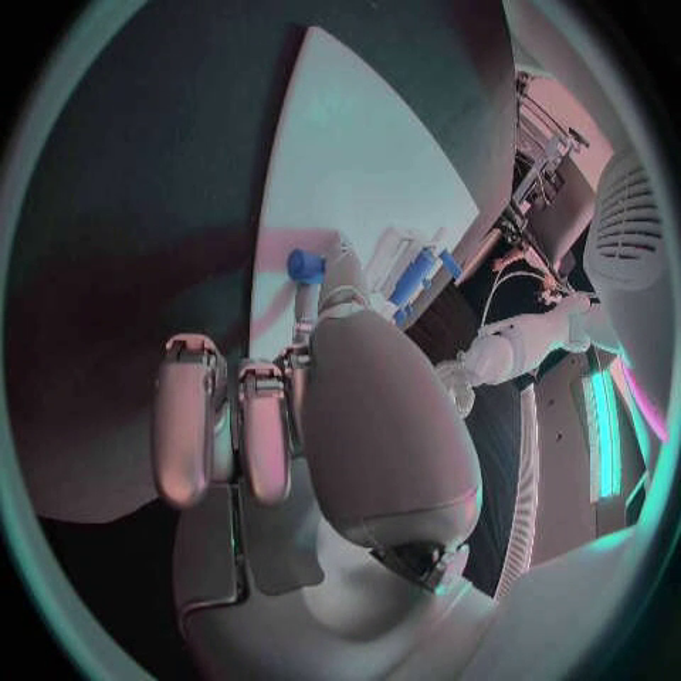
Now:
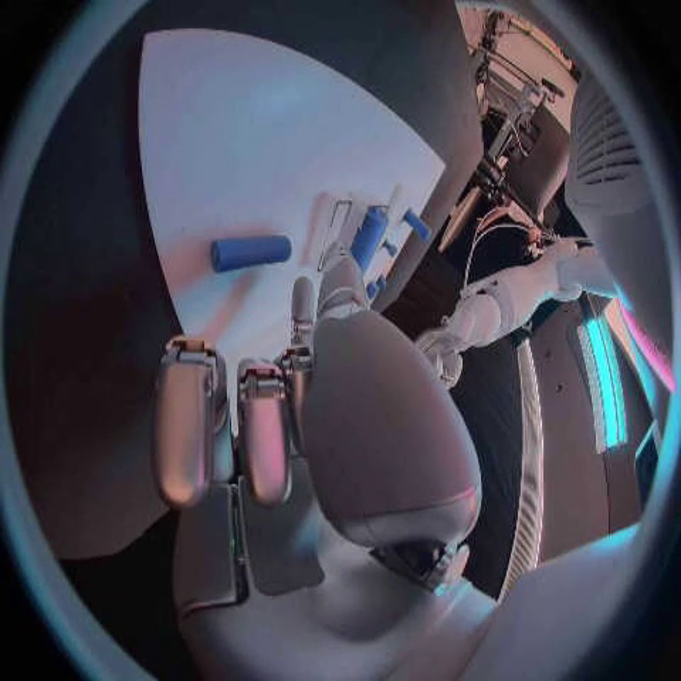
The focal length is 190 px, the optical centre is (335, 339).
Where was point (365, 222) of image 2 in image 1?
[418, 259]
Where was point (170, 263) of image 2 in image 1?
[262, 258]
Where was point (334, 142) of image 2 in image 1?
[409, 187]
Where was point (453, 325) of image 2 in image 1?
[468, 360]
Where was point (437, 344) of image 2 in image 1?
[453, 375]
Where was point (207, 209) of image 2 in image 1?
[308, 219]
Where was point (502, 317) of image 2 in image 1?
[515, 359]
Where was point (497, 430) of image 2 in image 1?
[495, 470]
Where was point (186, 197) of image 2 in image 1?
[295, 203]
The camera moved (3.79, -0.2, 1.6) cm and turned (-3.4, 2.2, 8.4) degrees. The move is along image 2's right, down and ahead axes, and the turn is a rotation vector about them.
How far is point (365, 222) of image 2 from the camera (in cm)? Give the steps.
In image 1: (418, 259)
Lens distortion: too large to triangulate
Depth by eye: about 15.9 cm
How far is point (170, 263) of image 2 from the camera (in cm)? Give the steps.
In image 1: (262, 258)
Lens distortion: too large to triangulate
Depth by eye: about 7.3 cm
